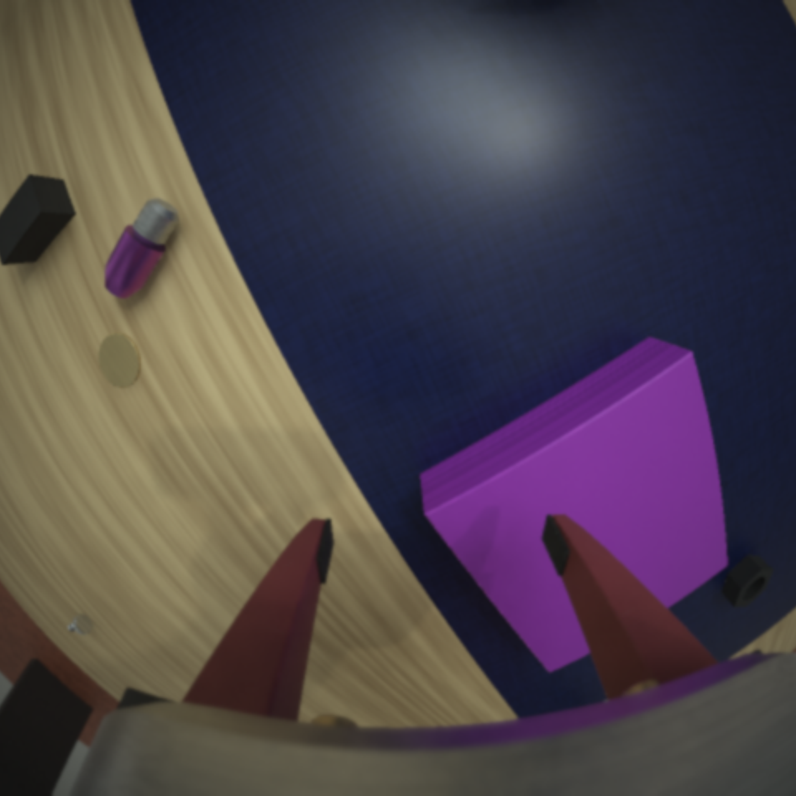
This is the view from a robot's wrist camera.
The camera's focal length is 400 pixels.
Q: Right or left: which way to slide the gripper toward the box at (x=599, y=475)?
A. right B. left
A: A
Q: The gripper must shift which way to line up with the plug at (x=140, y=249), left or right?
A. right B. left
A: B
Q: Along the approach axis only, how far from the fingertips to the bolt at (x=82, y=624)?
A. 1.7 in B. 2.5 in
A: A
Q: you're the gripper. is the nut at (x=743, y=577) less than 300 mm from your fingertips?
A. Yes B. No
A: A
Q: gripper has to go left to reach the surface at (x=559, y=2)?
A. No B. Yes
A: A
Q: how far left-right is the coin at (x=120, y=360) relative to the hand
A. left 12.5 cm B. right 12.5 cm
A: A
